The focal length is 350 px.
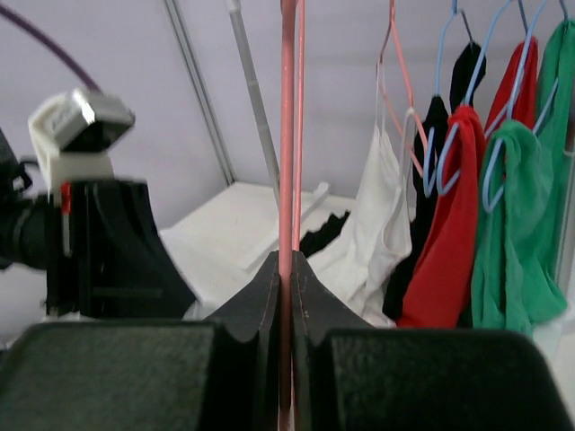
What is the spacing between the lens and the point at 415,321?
0.464 m

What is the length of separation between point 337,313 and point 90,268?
21.7 cm

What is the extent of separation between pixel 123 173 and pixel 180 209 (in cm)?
20.4

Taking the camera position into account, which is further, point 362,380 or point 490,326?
point 490,326

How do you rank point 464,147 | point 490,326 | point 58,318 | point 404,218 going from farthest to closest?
point 404,218
point 490,326
point 464,147
point 58,318

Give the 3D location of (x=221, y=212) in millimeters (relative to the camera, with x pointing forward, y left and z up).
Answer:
(988, 189, 22)

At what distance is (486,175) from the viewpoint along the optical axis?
10.80 inches

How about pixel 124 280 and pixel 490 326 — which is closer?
pixel 124 280

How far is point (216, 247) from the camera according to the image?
839 mm

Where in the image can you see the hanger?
(287, 135)

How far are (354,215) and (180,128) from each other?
0.628 meters

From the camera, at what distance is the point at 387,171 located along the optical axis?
19.76 inches

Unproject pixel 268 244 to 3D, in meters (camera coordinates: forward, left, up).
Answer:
(0.767, 0.044, -0.054)

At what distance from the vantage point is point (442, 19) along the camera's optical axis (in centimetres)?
59.5

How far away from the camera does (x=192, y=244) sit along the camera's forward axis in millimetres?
870

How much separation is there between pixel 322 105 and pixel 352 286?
18.52 inches

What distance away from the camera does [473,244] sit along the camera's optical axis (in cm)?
33.3

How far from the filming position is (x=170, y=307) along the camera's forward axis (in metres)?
0.249
